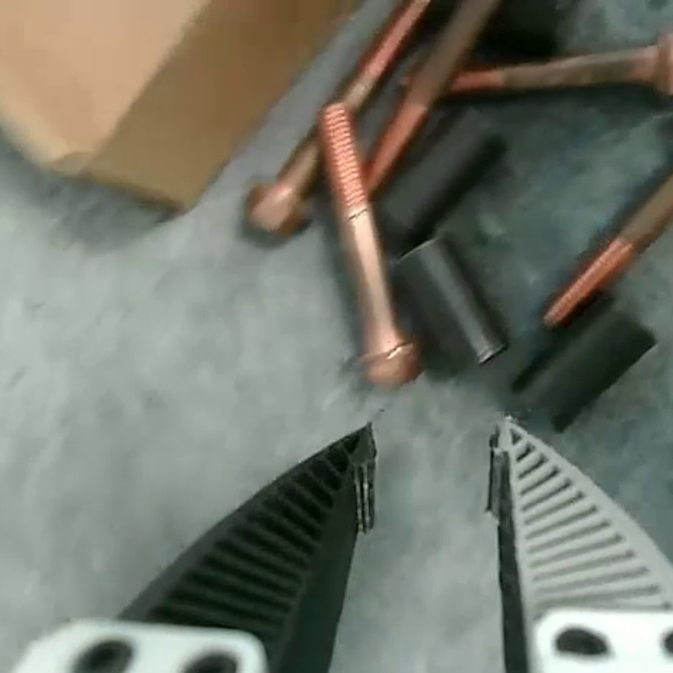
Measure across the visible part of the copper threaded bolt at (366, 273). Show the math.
True size: about 7.7 cm
Opposite edges: (320, 115), (399, 385)
Size in pixels = sqrt((399 - 320)^2 + (385 - 115)^2) = 281 px
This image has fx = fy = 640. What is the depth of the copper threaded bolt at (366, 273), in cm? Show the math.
Distance = focal length * true size / size in pixels = 640 * 7.7 / 281 = 17.5 cm
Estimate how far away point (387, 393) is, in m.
0.187
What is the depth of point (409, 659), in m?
0.186
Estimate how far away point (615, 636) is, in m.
0.076
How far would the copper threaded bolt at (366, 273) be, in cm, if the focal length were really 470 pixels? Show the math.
Distance = focal length * true size / size in pixels = 470 * 7.7 / 281 = 12.9 cm
